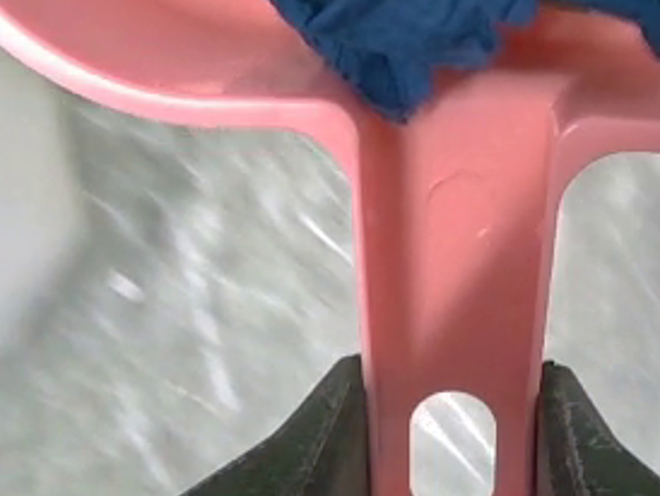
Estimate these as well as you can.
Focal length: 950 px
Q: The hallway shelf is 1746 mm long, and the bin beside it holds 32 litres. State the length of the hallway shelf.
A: 1746 mm
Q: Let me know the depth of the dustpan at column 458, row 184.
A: 12.4 cm
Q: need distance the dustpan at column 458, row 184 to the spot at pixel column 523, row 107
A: 1.3 cm
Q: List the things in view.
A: pink dustpan-like scoop, crumpled blue material, dark gripper fingers, grey streaked surface, blurry pale object
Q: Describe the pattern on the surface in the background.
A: grey with white, marble-like streaks
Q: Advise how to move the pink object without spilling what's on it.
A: grip the handle firmly and keep it level
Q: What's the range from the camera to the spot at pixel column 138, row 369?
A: 42.7 cm
